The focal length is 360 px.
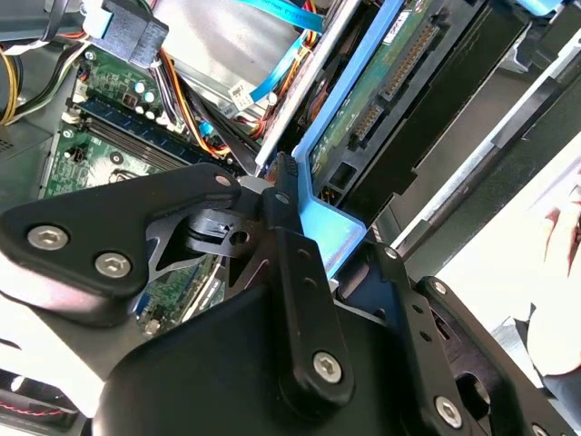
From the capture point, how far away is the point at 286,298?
76mm

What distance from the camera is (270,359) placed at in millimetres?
69

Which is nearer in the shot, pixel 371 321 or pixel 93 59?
pixel 371 321

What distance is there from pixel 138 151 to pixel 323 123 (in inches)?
8.02

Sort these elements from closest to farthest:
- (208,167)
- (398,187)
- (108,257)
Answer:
(108,257) → (208,167) → (398,187)

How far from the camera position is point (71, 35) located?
0.249 m

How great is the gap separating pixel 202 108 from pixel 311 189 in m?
0.139

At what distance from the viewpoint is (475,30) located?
122 mm

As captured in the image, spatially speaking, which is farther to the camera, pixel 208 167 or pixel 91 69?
pixel 91 69

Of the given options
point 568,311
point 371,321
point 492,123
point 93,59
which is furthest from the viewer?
point 568,311

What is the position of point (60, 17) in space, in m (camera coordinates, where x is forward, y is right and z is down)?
(0.209, -0.134, -0.116)

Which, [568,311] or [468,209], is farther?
[568,311]

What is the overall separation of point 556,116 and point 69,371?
0.176 meters

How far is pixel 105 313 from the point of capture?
0.216ft

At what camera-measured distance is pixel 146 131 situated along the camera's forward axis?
0.945ft

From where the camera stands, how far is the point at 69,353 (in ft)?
0.204

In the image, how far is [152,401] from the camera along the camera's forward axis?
5.3 centimetres

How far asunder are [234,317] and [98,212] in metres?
0.037

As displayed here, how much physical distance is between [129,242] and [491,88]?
0.203 metres

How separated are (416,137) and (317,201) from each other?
4.5 cm

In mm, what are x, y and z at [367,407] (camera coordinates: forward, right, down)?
(69, 15, 37)

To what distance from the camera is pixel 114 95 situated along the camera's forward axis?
29.2cm

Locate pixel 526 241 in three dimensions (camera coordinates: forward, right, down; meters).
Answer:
(0.377, 0.250, 0.027)
